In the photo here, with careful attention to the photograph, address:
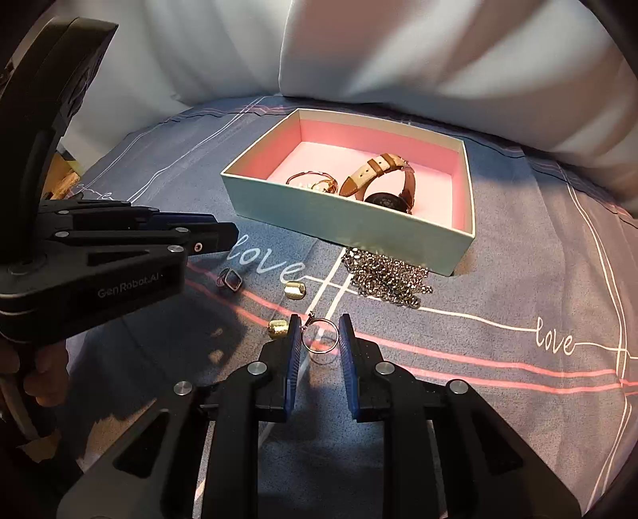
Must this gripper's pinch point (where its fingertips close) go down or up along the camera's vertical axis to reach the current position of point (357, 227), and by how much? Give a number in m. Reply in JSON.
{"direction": "up", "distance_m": 0.058}

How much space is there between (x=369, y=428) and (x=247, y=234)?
170 millimetres

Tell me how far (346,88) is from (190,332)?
14.61 inches

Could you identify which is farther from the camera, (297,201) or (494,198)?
(494,198)

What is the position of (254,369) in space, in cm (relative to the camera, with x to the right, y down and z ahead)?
(-2.1, 3.7, 7.4)

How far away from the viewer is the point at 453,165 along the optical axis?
235mm

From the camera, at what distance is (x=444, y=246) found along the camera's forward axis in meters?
0.15

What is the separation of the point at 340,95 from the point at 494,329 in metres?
0.38

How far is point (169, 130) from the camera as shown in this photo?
435mm

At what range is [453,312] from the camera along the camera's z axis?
147 mm

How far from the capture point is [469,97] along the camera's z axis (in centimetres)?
21.6

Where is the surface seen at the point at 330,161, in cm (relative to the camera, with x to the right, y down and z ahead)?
(1.4, -11.0, 26.6)

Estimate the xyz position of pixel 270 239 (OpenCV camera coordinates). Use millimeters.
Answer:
(-39, -15, 198)

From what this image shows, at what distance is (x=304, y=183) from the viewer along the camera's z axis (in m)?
0.24

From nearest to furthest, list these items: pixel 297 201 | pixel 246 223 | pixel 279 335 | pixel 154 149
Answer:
pixel 279 335, pixel 297 201, pixel 246 223, pixel 154 149

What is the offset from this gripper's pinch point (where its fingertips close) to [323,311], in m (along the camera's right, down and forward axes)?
(0.002, 0.000, 0.033)

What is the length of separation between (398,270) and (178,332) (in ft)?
0.55

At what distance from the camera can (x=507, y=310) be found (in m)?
0.14

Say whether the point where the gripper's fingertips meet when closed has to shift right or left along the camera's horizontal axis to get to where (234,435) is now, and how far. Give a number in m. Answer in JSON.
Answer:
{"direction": "left", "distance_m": 0.022}

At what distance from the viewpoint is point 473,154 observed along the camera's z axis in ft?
0.87

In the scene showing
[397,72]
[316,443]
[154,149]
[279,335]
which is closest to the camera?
[316,443]

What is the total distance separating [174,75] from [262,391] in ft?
2.24

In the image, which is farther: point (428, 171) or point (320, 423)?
point (428, 171)

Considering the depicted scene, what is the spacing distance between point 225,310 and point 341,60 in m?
0.33

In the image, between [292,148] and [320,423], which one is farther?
[292,148]

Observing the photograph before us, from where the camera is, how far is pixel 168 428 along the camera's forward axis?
4.4 cm

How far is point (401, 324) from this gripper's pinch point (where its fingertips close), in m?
0.06
